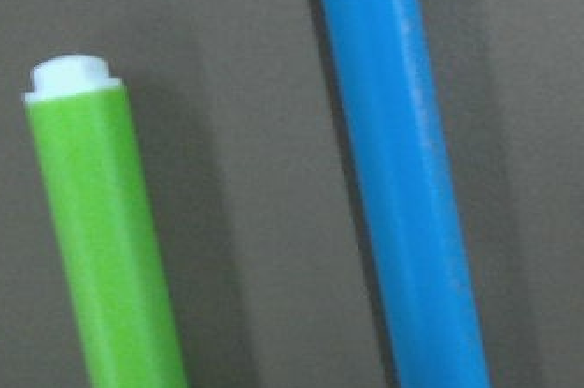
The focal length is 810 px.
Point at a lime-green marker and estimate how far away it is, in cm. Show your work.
Position in the image: (127, 311)
Edges: (74, 311), (165, 291)
Size in pixels = √((165 - 74)² + (311 - 291)²) = 93 px
Physical size ≈ 1.5 cm
Distance = focal length × physical size / size in pixels = 810 × 1.5 / 93 = 13.1 cm
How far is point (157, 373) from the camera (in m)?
0.135
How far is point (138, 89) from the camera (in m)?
0.144
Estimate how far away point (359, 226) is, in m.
0.147
